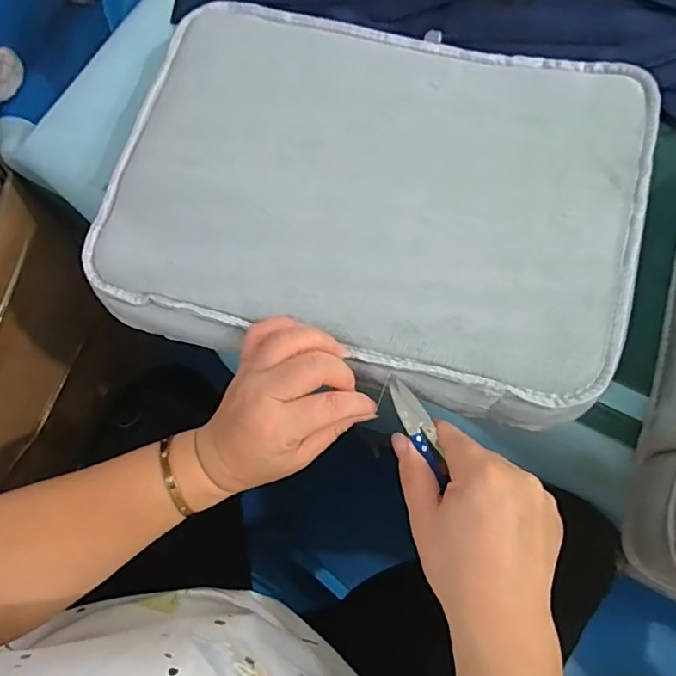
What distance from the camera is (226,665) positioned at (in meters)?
0.252

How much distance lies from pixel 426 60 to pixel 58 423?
558 millimetres

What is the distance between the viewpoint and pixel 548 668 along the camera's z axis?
253 mm

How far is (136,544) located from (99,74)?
0.390m

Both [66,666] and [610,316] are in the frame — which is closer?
[66,666]

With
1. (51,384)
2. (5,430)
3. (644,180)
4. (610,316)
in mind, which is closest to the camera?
(610,316)

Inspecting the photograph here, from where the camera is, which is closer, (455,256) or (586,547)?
(455,256)

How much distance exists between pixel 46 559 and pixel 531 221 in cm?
37.9

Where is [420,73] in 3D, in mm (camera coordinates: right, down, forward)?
(58, -185, 422)

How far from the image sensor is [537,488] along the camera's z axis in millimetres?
284

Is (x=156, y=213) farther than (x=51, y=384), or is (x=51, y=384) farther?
(x=51, y=384)

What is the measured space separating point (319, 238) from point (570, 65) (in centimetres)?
22.8

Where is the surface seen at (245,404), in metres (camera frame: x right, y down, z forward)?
(-0.058, 0.044, 0.324)

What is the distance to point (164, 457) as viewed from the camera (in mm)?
343

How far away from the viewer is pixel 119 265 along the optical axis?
36.9 cm

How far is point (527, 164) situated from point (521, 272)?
0.262 ft

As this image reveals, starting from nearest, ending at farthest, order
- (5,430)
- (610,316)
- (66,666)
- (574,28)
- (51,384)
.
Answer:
(66,666), (610,316), (574,28), (5,430), (51,384)

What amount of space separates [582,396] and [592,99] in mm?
214

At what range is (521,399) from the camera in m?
0.338

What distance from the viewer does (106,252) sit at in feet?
1.218

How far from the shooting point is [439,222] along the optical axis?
373mm

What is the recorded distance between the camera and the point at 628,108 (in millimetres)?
401

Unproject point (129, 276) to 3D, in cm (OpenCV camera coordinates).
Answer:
(-14.3, -3.8, 36.7)
